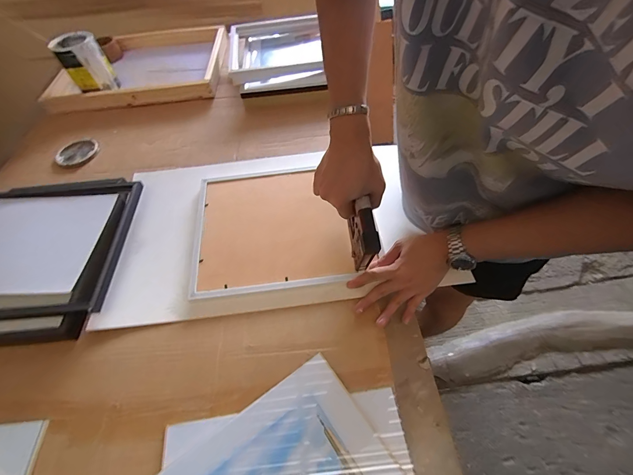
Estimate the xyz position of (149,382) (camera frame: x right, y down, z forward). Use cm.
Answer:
(-23.7, 20.6, 43.6)

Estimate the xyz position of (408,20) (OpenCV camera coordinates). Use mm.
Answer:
(74, -174, 247)

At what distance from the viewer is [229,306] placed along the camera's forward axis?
1.614ft

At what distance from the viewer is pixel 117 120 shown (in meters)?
0.811

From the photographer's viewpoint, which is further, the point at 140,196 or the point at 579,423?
the point at 579,423

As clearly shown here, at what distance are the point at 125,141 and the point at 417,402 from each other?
0.825 m

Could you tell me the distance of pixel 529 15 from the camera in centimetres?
18.4

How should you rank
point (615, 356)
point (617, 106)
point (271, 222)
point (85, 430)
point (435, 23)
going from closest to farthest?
point (617, 106), point (435, 23), point (85, 430), point (271, 222), point (615, 356)

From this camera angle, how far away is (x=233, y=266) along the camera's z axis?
52.3cm

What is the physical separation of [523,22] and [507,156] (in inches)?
5.71

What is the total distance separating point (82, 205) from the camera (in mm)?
620

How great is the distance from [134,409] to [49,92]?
89.6cm

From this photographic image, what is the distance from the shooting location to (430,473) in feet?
1.199

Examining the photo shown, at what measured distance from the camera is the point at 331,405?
0.404m

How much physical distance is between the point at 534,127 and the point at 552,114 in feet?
0.049

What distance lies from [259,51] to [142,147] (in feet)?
1.505

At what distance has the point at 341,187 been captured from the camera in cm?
40.9

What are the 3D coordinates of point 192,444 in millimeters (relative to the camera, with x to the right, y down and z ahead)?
(-157, 262, 389)

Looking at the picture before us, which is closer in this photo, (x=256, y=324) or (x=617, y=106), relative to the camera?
(x=617, y=106)

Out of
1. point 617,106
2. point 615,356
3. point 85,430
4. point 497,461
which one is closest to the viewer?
point 617,106

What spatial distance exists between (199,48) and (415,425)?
1.237 m

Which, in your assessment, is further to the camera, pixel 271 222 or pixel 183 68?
pixel 183 68

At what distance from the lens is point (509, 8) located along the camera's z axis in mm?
186
